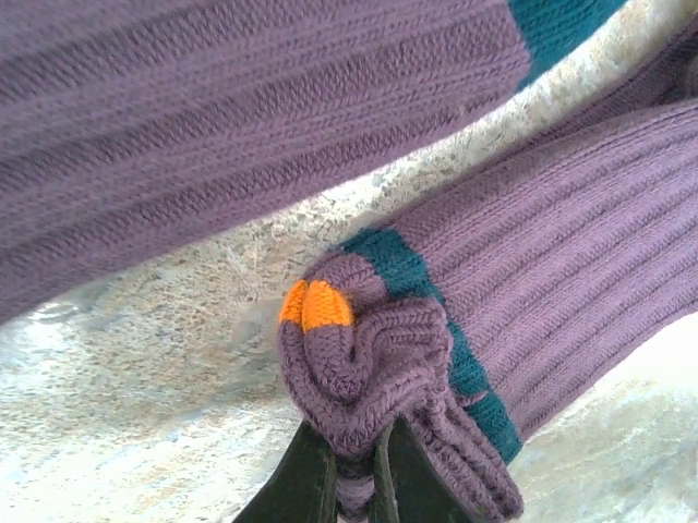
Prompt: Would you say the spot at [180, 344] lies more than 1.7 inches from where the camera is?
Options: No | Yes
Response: Yes

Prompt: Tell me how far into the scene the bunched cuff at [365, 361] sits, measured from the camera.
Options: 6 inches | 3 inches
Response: 3 inches

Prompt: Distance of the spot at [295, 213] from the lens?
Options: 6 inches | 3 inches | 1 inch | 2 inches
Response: 3 inches

